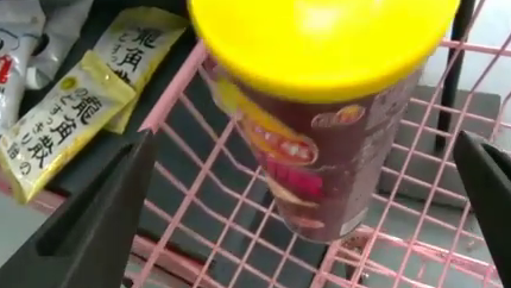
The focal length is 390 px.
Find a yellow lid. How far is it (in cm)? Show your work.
Location: (323, 14)
Edge pixels: (194, 22), (449, 22)
Size in the image = 449 - 194 = 255 px
Real size ~ 6.1 cm
Depth = focal length * real size / size in the image = 390 * 6.1 / 255 = 9.3 cm
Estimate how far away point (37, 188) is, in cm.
47.4
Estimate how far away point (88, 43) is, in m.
0.600
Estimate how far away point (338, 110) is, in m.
0.099
